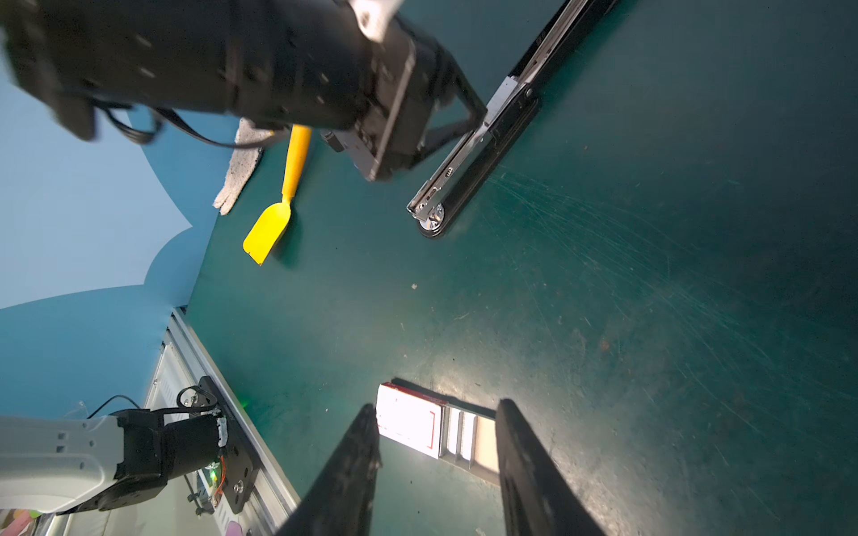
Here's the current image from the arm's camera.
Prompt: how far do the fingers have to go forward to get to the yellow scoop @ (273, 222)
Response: About 34.5 centimeters.

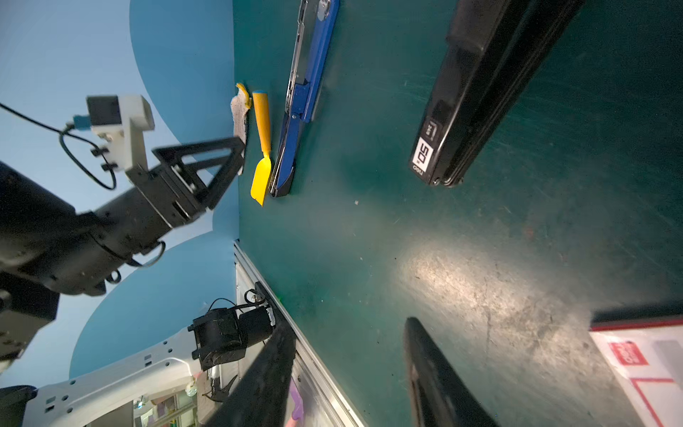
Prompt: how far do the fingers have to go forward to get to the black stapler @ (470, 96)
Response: About 8.2 centimeters.

